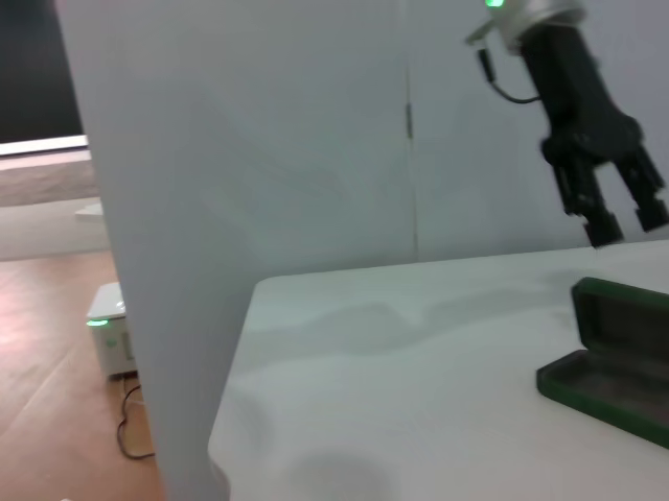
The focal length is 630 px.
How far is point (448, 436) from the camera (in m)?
0.450
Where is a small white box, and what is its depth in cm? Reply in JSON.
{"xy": [110, 333], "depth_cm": 201.7}
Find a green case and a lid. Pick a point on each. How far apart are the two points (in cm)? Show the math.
Green case: at (614, 381), depth ≈ 48.6 cm
Lid: at (623, 318), depth ≈ 50.7 cm
Difference across the image ≈ 4.8 cm
Depth difference = 50.7 - 48.6 = 2.1 cm
Straight-line distance = √(difference across the image² + depth difference²) = √(4.8² + 2.1²) = 5.2 cm
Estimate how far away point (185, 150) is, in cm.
73.3
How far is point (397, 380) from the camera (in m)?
0.525
